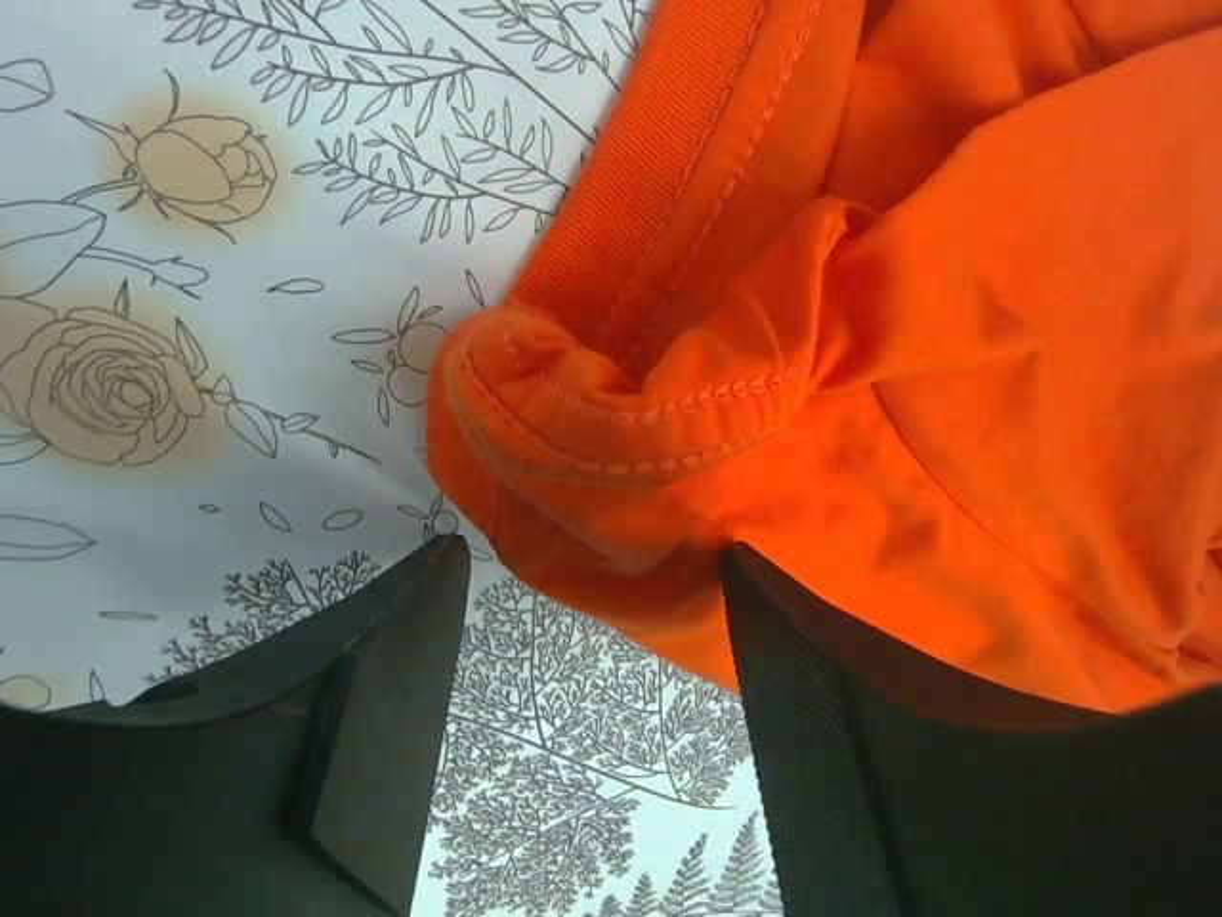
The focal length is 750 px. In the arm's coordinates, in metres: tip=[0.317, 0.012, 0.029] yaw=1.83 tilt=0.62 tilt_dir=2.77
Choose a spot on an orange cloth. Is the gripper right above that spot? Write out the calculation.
Orange cloth: at (867, 314)
Going straight down, the gripper lands at: (589, 556)
Offset right in the image ~ 0.047 m
Offset up in the image ~ 0.048 m
Image right, in the arm's axes = (cos(yaw), sin(yaw)) = (cos(1.83), sin(1.83)) = (-0.256, 0.967)
Image up, in the arm's axes = (-sin(yaw), cos(yaw)) = (-0.967, -0.256)
Move = offset right * image right + offset up * image up = 0.047 * (-0.256, 0.967) + 0.048 * (-0.967, -0.256) = (-0.058, 0.033) m
Target = tip + move = (0.317, 0.012) + (-0.058, 0.033) = (0.259, 0.045) m
Length of the move = sqrt((-0.058)**2 + 0.033**2) = 0.067 m
Lined up (within 0.02 m)? 0.067 >= 0.02, so no
